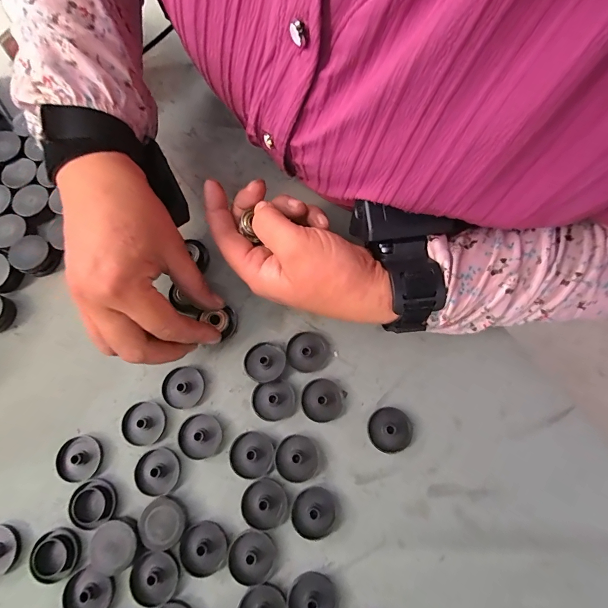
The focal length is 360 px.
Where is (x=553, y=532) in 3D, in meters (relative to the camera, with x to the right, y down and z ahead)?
(0.176, 0.161, 0.251)

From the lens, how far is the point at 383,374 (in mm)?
288

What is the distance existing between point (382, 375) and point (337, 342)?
0.045 m

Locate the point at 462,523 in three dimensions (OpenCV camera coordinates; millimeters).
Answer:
(115, 159, 258)

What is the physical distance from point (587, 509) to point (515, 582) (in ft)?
0.236

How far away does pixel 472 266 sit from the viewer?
0.809 ft

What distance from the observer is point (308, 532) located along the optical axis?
255 millimetres

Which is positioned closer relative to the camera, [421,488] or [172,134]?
[421,488]

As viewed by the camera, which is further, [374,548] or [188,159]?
[188,159]

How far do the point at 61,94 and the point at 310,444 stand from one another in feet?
0.951

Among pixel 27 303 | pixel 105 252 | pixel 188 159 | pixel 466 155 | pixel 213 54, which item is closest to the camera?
pixel 466 155

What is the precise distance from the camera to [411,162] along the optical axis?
0.663 ft

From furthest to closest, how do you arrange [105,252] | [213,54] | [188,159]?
[188,159] > [213,54] > [105,252]

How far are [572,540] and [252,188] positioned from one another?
0.339 meters

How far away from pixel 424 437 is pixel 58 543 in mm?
277

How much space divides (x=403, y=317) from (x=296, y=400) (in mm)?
107

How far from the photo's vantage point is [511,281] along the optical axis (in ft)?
0.795

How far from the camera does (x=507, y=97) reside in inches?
6.31

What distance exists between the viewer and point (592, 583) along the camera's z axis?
241mm

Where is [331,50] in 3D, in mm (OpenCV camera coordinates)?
(14, -132, 185)

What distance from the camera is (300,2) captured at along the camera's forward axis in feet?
0.570

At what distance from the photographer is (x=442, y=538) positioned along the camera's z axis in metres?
0.254
